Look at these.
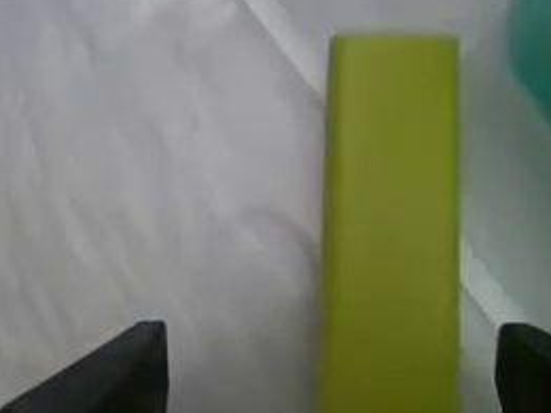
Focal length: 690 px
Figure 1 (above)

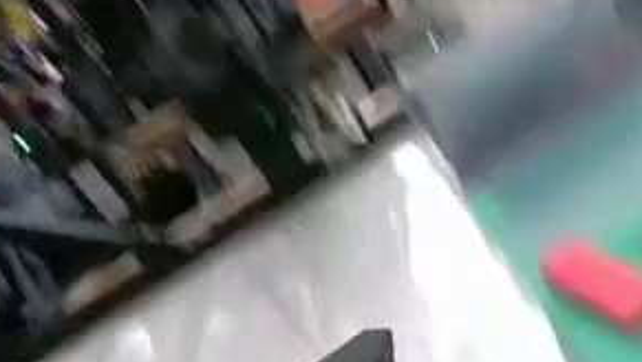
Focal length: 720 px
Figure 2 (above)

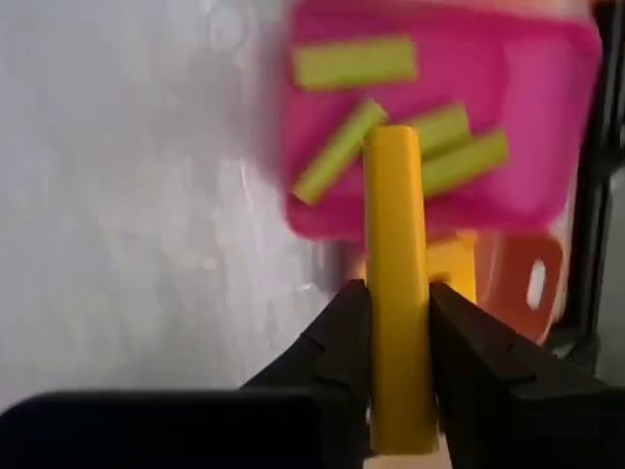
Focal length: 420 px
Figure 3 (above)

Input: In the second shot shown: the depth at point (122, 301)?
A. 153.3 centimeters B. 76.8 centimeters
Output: B
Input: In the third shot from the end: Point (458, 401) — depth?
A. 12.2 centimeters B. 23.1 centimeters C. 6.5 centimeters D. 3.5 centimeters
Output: A
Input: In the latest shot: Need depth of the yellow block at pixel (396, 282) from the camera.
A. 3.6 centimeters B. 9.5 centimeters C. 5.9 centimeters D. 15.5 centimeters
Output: B
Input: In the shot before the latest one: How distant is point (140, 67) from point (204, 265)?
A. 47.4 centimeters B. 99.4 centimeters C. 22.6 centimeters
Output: C
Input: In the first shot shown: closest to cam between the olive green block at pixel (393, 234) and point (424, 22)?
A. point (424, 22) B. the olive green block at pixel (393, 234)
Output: B
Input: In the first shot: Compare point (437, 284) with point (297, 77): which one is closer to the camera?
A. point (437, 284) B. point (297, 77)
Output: A
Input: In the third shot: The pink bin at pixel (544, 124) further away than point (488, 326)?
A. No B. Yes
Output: B
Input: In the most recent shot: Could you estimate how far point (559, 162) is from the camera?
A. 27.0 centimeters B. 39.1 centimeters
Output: A
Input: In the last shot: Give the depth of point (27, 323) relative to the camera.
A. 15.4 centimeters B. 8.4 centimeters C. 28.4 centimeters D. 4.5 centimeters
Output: C
